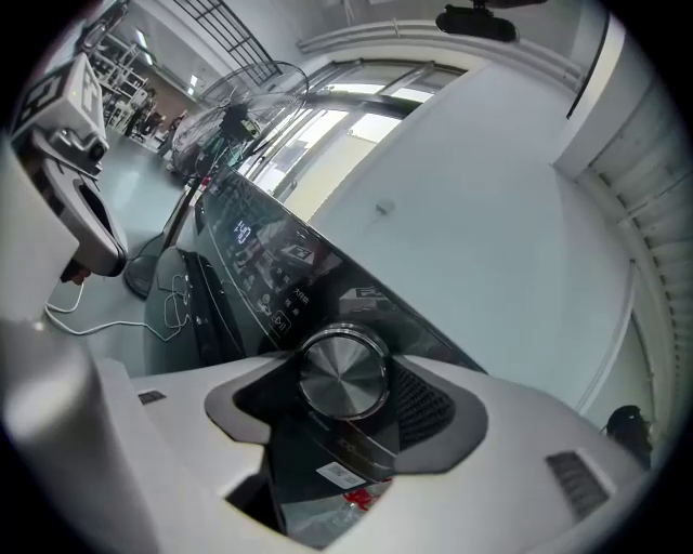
- How far into the scene is the dial at 342,372, counting from the camera? Give it in millimetres.
- about 89 mm
- What distance is the point at 416,337 from the camera at? Give it in millimetres.
- about 98 mm
- Can you estimate how far the point at 280,186 is from the dial at 342,372? Give it in millimetres.
- about 2168 mm
- In this picture, how far from the camera is the point at 242,288? Give it in millimetres.
- about 139 mm
- In three-dimensional space, how far apart are the point at 269,146 and the point at 416,337? Give it in millimetres.
- about 3142 mm
